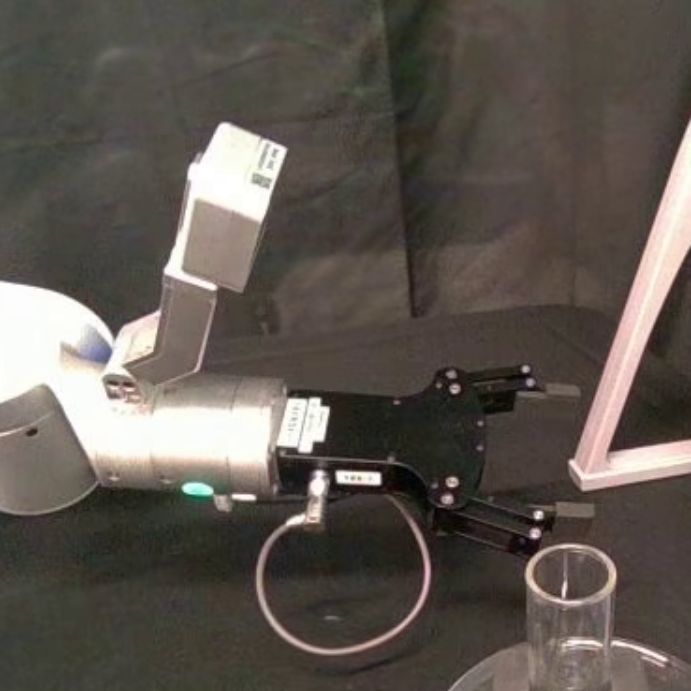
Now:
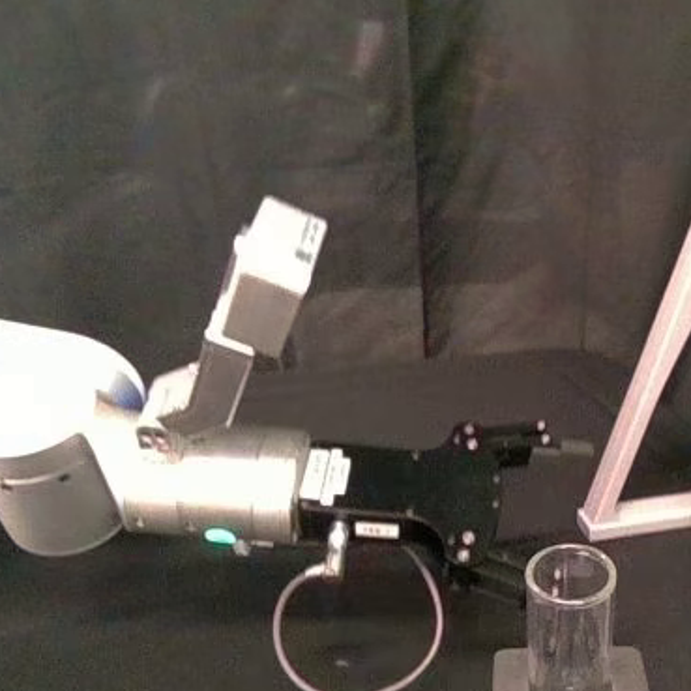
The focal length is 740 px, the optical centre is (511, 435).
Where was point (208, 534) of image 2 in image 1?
[186, 488]
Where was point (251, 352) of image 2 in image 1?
[214, 288]
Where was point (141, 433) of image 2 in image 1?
[108, 382]
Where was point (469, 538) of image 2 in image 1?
[453, 482]
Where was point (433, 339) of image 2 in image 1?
[419, 299]
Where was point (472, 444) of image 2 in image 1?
[455, 389]
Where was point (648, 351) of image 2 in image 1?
[635, 292]
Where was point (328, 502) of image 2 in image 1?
[307, 450]
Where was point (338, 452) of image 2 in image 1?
[316, 400]
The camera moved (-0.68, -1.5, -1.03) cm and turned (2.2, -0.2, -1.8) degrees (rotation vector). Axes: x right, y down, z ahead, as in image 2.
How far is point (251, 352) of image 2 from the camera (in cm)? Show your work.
Same point in image 1: (214, 288)
Lens distortion: small
Without the rotation = (214, 288) rotated by (-2.2, 0.2, 1.8) degrees = (223, 308)
Disparity in y = 308 - 352 = -44 px
Pixels from centre = 308 - 435 = -127 px
Depth = (focal length · move down - pixels from centre · move ahead) / disparity = (740 · (-1.5) - (-127) · (-1.03)) / (-44) = (-1110 - 130.81) / (-44) = -1240.81 / (-44) = 28.2 cm
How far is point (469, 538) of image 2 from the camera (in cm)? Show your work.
Same point in image 1: (453, 482)
Lens distortion: small
Without the rotation = (453, 482) rotated by (-2.2, 0.2, 1.8) degrees = (454, 509)
Disparity in y = 509 - 538 = -29 px
Pixels from centre = 509 - 435 = 74 px
Depth = (focal length · move down - pixels from centre · move ahead) / disparity = (740 · (-1.5) - 74 · (-1.03)) / (-29) = (-1110 - (-76.22)) / (-29) = -1033.78 / (-29) = 35.6 cm
